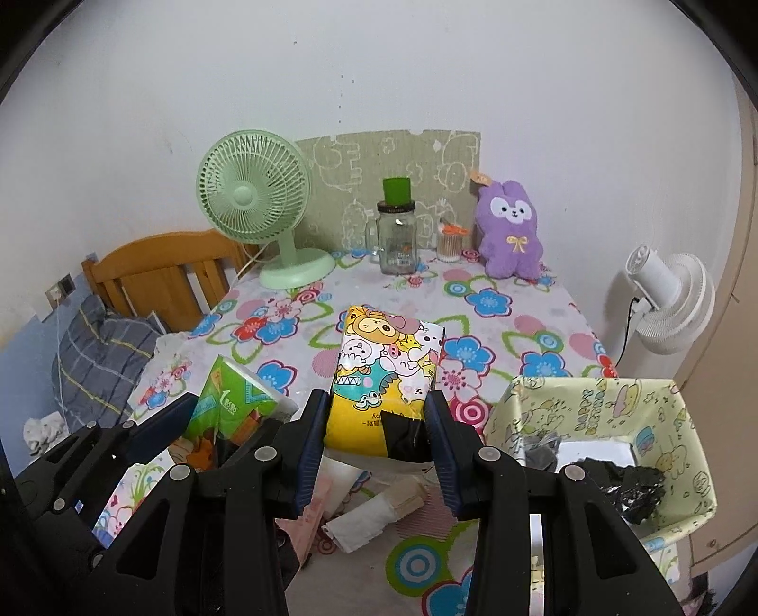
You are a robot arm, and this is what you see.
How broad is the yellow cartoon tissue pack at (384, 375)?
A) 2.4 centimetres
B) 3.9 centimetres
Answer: B)
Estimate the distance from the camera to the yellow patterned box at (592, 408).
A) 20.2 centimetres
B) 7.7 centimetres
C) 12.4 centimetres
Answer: A)
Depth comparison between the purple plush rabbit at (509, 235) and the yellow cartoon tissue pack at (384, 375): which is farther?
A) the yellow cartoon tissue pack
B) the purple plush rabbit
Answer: B)
